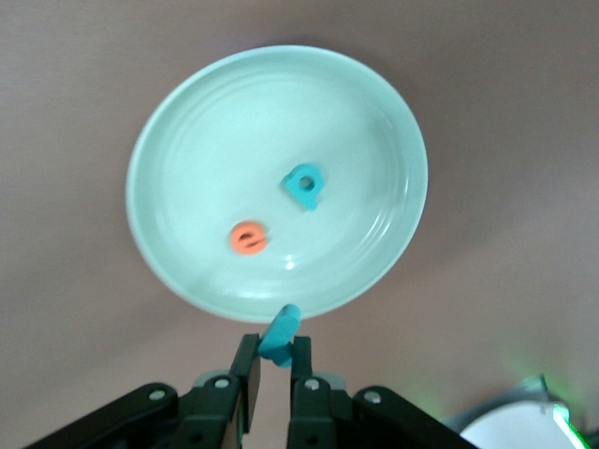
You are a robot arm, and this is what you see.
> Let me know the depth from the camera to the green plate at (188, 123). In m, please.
0.221 meters
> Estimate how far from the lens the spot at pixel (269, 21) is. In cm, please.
20.9 centimeters
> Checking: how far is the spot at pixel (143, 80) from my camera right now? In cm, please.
21.3 centimeters
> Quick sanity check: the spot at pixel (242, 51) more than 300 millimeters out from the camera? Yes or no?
No
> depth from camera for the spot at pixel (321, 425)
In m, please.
0.092 meters
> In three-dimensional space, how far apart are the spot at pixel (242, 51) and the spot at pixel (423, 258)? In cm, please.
22.2 centimeters
